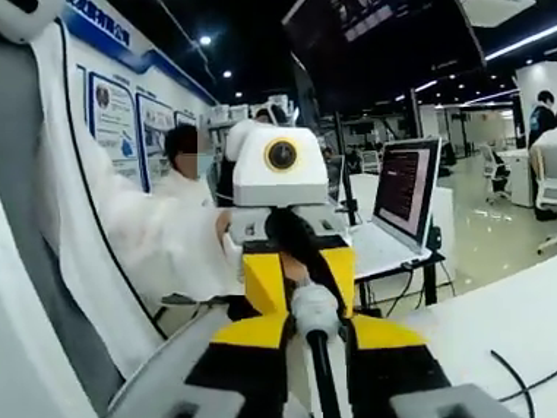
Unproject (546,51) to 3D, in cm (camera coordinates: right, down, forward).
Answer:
(496.6, -289.6, 354.6)

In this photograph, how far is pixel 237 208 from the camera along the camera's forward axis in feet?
0.822

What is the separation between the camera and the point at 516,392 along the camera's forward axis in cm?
29.6

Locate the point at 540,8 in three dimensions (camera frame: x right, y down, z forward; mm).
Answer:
(3220, -2499, 2149)

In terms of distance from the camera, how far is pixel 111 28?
172.2cm

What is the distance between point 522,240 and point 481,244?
1.496ft

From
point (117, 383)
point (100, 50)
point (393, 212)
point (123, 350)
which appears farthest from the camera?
point (100, 50)

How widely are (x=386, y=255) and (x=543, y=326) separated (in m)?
0.385

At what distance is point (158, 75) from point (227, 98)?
2014 millimetres

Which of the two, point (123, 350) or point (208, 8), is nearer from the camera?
point (123, 350)

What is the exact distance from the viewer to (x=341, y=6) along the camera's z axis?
1.933 ft

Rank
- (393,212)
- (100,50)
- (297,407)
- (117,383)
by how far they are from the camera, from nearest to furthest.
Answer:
(117,383) < (297,407) < (393,212) < (100,50)

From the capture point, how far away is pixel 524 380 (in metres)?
0.309

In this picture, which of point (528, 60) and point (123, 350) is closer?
point (123, 350)

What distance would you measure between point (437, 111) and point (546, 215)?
10.535 feet

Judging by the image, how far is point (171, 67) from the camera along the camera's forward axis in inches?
108.92

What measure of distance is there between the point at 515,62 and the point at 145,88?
6304mm

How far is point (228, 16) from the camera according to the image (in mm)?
2655

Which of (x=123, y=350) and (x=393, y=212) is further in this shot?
(x=393, y=212)

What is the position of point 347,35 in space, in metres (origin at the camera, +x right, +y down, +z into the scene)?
(0.155, -0.416, 0.641)

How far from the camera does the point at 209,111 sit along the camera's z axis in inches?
165.98

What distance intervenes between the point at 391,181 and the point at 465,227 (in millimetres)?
3095

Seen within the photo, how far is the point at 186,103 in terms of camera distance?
3.305 m
